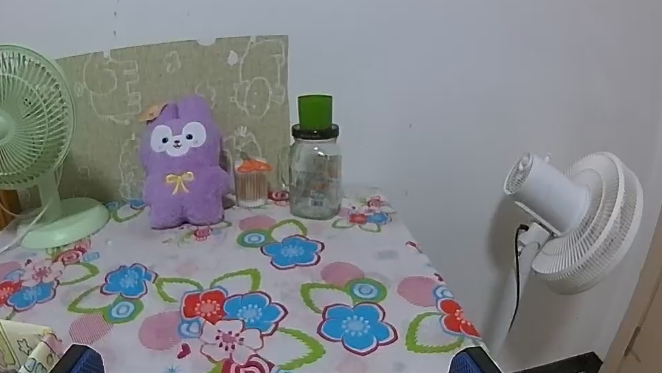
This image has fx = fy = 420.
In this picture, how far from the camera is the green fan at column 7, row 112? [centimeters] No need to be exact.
around 47 cm
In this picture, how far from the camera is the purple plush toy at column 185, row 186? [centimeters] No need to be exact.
around 63 cm
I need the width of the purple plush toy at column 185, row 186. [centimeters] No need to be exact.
around 12 cm
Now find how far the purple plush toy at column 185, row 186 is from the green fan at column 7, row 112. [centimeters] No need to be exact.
around 29 cm
